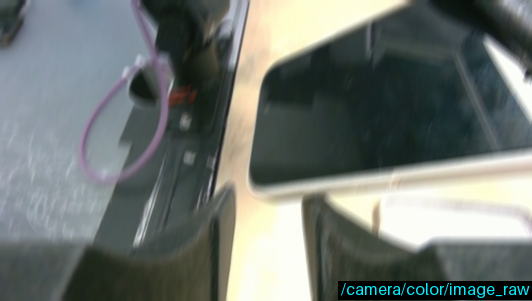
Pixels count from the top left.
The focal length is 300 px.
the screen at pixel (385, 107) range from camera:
106 mm.
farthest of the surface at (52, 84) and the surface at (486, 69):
The surface at (52, 84).
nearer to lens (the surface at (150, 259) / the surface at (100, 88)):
The surface at (150, 259).
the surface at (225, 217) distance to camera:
122 mm.
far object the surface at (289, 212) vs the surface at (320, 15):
The surface at (320, 15).
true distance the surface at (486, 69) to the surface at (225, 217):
105 mm.
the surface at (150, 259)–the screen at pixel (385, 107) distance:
91 mm.
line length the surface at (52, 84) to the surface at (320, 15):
440 mm.
